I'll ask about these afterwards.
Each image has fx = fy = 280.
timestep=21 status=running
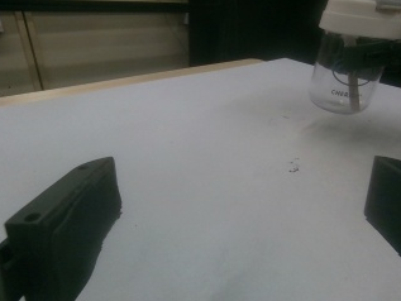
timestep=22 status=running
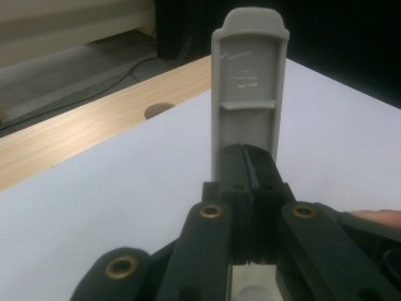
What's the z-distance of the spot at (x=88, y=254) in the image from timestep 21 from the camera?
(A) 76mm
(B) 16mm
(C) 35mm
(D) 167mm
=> A
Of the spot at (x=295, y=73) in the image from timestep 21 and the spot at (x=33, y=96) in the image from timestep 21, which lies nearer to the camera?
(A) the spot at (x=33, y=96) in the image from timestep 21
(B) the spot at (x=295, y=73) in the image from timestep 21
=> A
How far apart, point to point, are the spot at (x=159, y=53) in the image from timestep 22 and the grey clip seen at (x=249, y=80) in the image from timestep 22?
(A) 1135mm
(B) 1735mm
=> B
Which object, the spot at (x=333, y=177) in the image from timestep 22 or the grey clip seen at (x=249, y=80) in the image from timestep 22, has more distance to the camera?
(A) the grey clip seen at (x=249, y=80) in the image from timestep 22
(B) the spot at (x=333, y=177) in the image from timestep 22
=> B
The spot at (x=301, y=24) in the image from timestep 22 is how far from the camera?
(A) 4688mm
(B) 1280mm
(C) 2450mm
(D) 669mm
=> D
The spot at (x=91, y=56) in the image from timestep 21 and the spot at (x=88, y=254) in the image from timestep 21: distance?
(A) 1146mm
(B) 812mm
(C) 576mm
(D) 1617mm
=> D
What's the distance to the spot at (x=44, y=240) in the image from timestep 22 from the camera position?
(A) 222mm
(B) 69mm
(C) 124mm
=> A
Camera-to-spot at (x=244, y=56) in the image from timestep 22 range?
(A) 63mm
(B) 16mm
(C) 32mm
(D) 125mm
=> D
